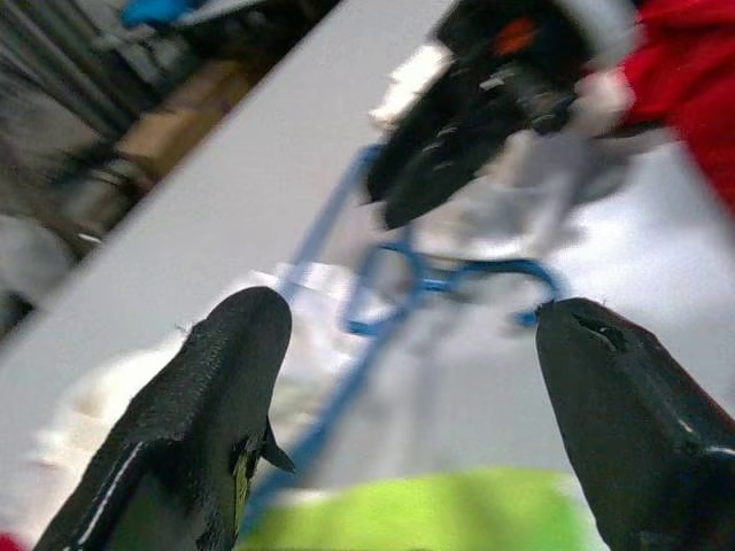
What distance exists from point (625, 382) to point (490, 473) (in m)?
0.133

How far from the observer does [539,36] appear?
0.174m

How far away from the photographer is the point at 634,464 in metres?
0.066

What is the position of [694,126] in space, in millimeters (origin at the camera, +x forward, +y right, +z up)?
(253, 178, 82)

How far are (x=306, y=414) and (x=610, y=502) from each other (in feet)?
0.696

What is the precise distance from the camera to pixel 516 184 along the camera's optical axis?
0.263 m

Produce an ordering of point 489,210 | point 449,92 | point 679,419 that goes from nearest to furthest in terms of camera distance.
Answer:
point 679,419
point 449,92
point 489,210

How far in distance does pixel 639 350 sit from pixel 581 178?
9.39 inches

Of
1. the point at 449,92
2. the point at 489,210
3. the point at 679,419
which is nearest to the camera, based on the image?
the point at 679,419

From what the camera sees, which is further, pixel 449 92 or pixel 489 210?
pixel 489 210

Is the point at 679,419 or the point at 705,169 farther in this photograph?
the point at 705,169

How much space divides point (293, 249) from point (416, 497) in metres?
0.228

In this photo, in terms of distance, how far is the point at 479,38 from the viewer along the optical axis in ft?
0.619

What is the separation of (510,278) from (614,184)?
0.274ft

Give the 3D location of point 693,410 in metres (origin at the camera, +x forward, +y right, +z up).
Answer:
(0.061, 0.043, -0.018)

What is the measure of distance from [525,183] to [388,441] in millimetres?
160

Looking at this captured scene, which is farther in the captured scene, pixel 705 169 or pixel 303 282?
pixel 303 282

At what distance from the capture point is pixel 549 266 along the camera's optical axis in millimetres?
254

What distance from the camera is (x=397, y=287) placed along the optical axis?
0.295 m

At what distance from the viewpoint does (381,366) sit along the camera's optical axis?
265 mm

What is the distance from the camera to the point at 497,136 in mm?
192

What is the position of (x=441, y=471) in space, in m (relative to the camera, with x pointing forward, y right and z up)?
(0.214, 0.033, -0.091)

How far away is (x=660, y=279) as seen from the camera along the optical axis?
22.0cm
